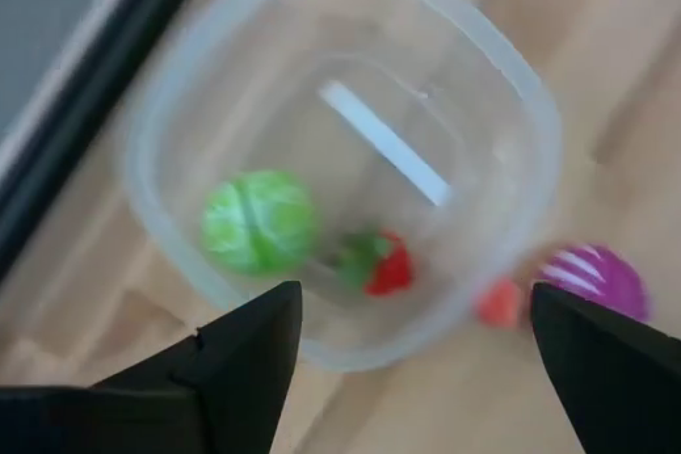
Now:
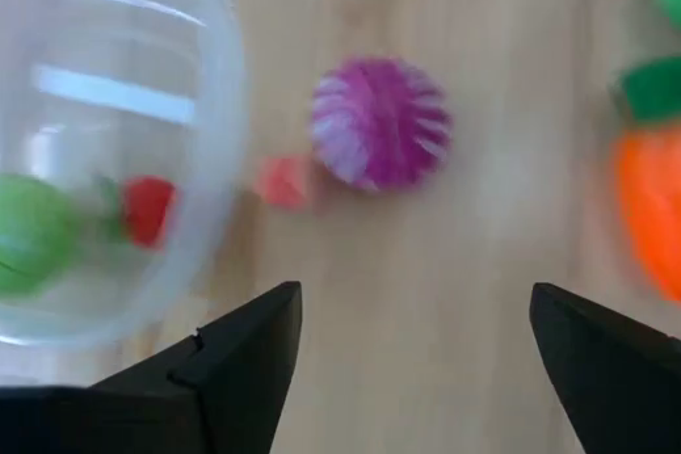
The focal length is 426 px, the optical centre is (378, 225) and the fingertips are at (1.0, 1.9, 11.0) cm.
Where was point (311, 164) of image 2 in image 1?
[527, 299]
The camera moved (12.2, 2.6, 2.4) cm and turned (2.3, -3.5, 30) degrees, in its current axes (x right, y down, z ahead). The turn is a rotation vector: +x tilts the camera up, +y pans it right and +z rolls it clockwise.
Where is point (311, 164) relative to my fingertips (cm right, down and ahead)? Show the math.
In image 1: (527, 299)
Lens distortion: small
With the camera's turn undone = (527, 299) rotated by (-2.3, 3.5, -30) degrees = (579, 224)
Disparity in x = 579 − 311 = 268 px
Pixels from centre = 579 − 378 = 201 px
Depth = (focal length × move right − pixels from centre × move ahead) / disparity = (426 × 12.2 − 201 × 2.4) / 268 = (5197.2 − 482.4) / 268 = 4714.8 / 268 = 17.6 cm
Right of the camera = (x − centre x) × depth / focal length = (311 − 378) × 17.6 / 426 = -2.8 cm
Down from the camera = (y − centre y) × depth / focal length = (164 − 225) × 17.6 / 426 = -2.5 cm
Offset = (right, down, depth) − fingertips = (-2.8, -2.5, 17.6) − (1.0, 1.9, 11.0) = (-3.8, -4.4, 6.6) cm
Is that point where the fingertips would close? no
